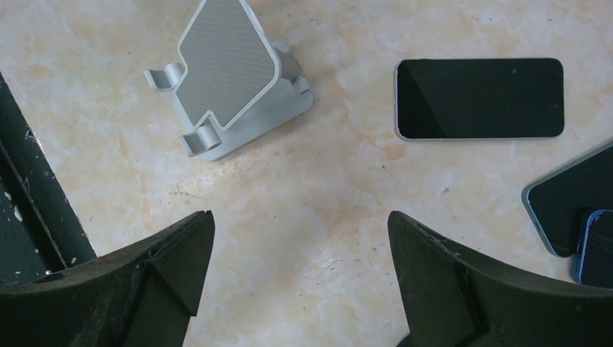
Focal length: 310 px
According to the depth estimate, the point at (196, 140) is 21.7 centimetres from the camera.
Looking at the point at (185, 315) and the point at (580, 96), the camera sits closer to the point at (185, 315).
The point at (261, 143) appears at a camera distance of 27.6 centimetres.
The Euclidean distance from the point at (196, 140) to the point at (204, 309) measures 15.4 centimetres.
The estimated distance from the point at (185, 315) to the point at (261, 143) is 17.9 centimetres.
